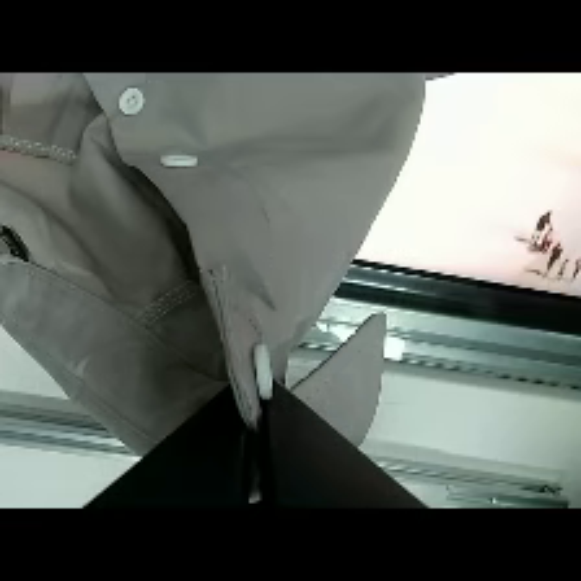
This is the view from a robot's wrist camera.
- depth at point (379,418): 0.416 m
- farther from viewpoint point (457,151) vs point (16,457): Point (16,457)
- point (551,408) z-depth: 0.408 m
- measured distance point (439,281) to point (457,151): 0.078 m
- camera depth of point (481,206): 0.343 m
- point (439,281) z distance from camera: 0.365 m
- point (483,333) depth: 0.381 m
